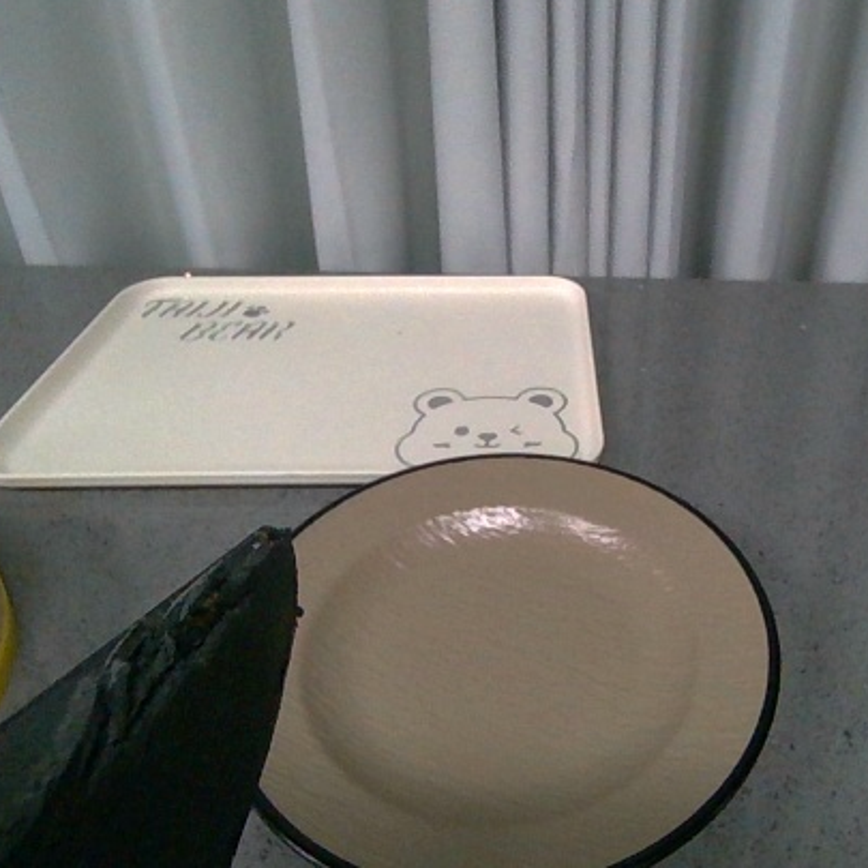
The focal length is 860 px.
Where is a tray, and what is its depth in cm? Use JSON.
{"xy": [298, 386], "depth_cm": 59.1}
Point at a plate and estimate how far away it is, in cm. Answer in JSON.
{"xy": [513, 663], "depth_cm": 37.0}
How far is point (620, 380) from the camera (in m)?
0.609
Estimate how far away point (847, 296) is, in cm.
74.3
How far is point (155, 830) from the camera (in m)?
0.073
